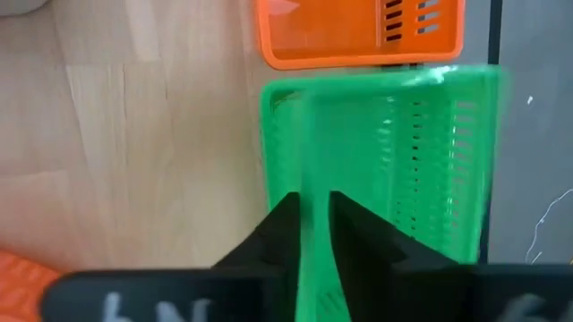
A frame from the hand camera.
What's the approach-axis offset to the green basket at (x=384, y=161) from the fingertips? Measured along the approach axis, the fingertips are short of the green basket at (x=384, y=161) by 8.1 centimetres.
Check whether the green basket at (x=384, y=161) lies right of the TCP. yes
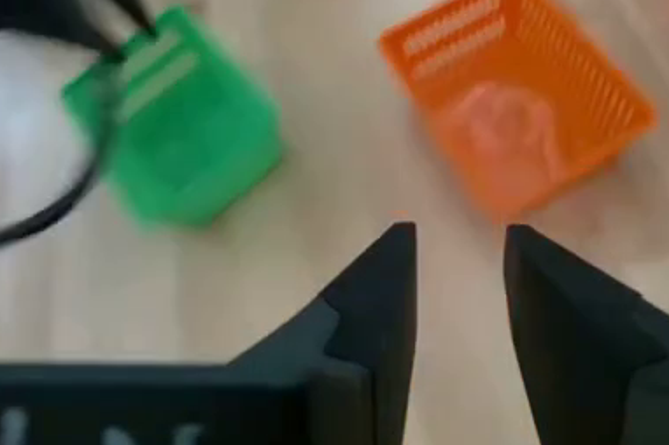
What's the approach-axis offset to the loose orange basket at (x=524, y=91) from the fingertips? Measured along the approach axis, the fingertips are short of the loose orange basket by 30.1 centimetres.
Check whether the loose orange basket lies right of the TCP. yes
